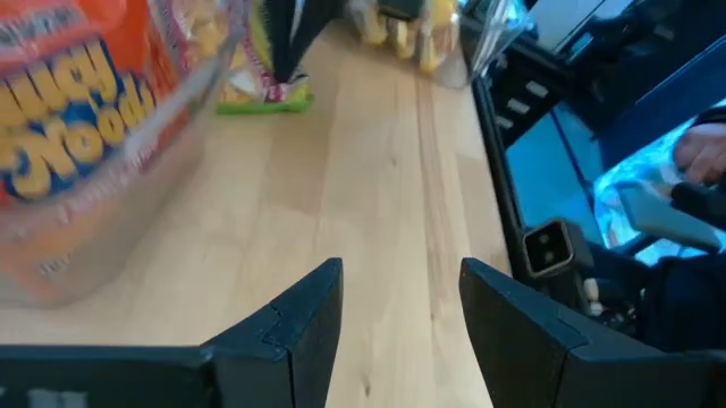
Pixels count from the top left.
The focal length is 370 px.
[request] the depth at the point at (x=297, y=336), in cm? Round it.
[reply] 6 cm
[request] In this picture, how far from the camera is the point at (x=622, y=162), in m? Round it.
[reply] 2.30 m
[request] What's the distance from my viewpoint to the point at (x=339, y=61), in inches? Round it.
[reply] 16 in
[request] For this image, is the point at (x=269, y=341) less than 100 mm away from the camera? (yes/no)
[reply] yes
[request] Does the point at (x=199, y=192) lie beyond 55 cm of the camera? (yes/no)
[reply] no
